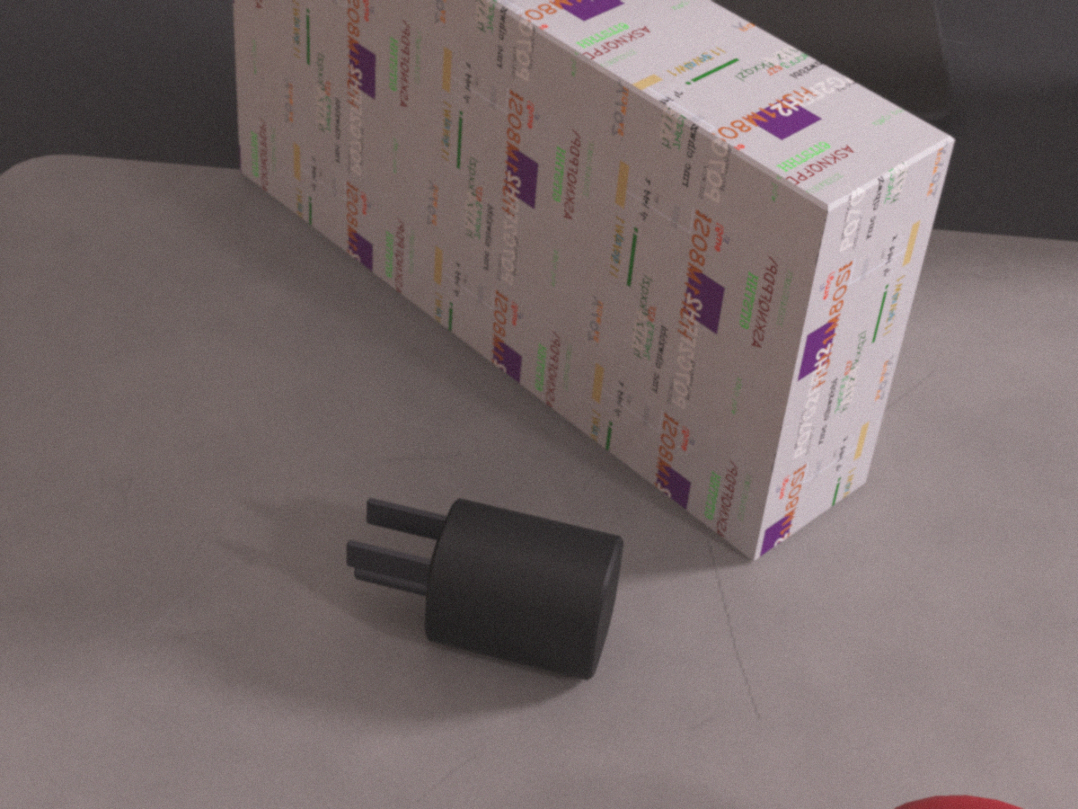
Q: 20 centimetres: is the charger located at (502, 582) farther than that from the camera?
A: Yep.
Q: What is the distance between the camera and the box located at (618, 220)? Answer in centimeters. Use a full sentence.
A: Looking through the camera, the box located at (618, 220) is about 40.0 centimetres away.
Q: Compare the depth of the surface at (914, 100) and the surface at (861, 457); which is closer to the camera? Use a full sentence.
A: Between the surface at (914, 100) and the surface at (861, 457), the one that comes first in depth is the surface at (861, 457).
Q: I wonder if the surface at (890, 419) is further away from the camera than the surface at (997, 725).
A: Yep.
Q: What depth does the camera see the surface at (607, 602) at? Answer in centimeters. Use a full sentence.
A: The z-distance from the camera to the surface at (607, 602) is 38.0 centimetres.
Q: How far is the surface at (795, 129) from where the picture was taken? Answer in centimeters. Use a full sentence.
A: The distance from the camera to the surface at (795, 129) is 37.1 centimetres.
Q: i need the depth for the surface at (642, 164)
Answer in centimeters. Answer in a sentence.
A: The distance from the camera to the surface at (642, 164) comes out to 38.6 centimetres.
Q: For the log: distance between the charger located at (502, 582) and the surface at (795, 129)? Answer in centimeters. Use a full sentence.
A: The straight-line distance between the charger located at (502, 582) and the surface at (795, 129) is 10.6 centimetres.
